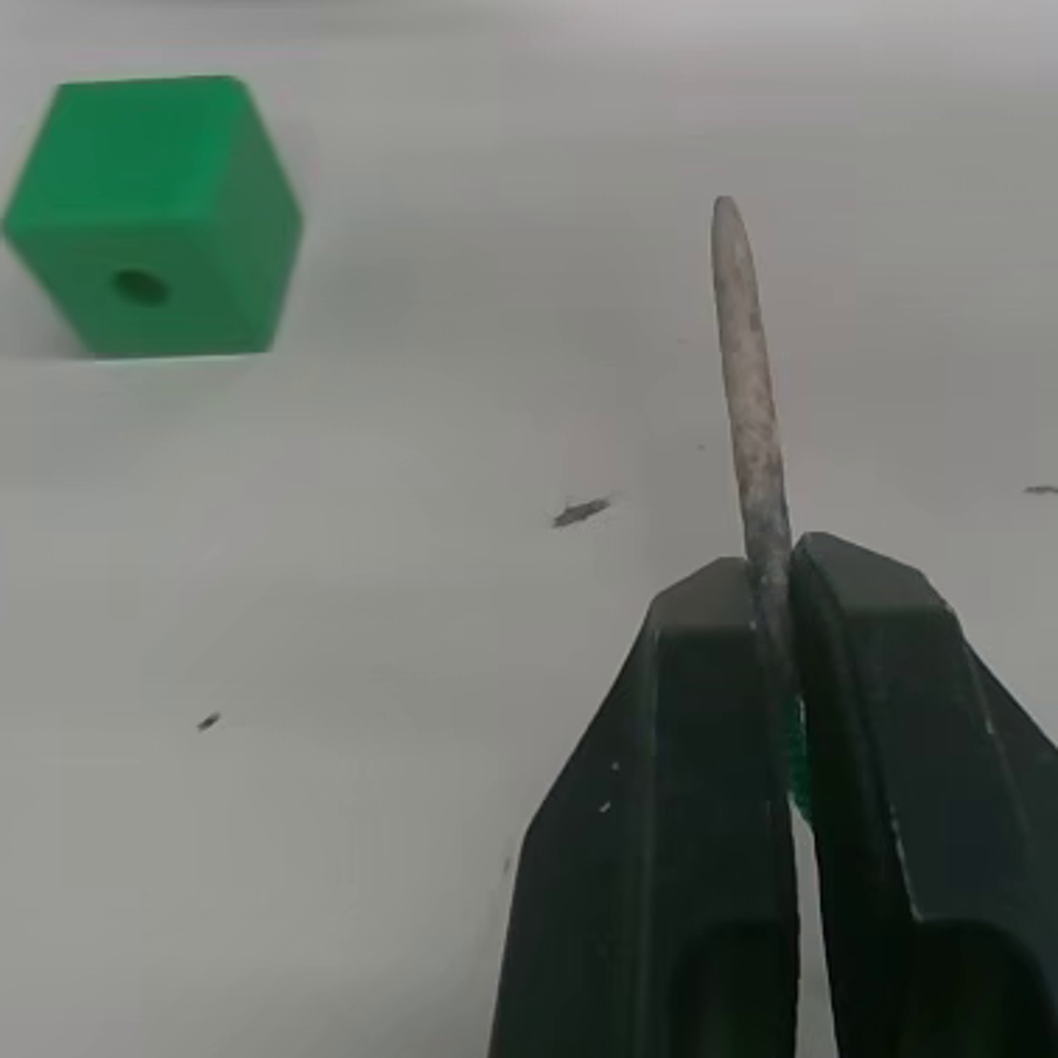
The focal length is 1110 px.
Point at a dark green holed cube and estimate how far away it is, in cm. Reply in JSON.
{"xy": [155, 208], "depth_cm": 14.4}
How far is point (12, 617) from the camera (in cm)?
14.2
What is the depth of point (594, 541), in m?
0.14
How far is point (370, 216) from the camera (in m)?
0.18
